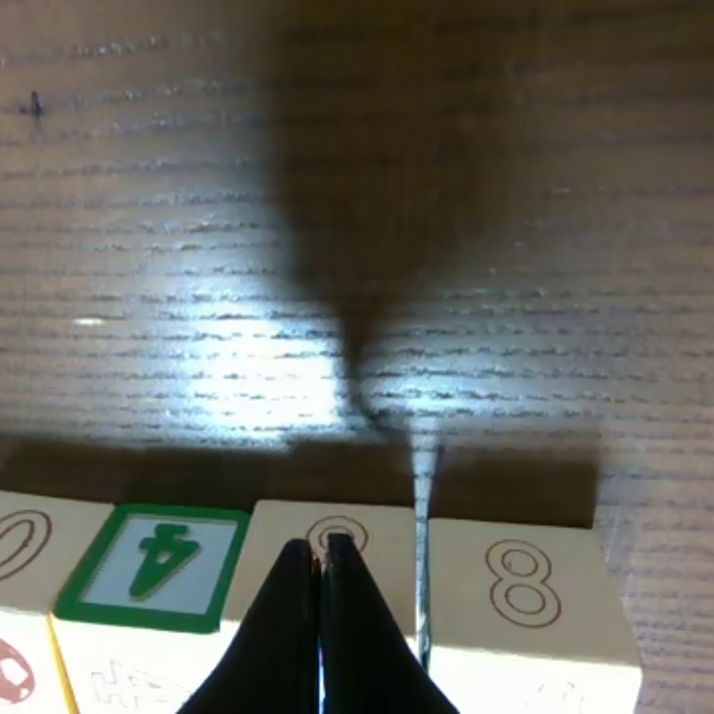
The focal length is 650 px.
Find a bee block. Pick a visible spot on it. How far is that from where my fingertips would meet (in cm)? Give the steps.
Where the fingertips would meet: pixel (306, 590), depth ≈ 9.5 cm
Bee block: pixel (536, 651), depth ≈ 9.2 cm
Forward = object depth - fingertip depth = 9.2 - 9.5 = -0.3 cm
Right of the fingertips ≈ 3.3 cm
Down from the fingertips ≈ 0.8 cm
Distance = √(forward² + right² + down²) = √((-0.3)² + 3.3² + 0.8²) = 3.4 cm
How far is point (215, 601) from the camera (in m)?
0.103
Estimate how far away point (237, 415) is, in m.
0.116
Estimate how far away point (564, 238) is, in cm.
9.4
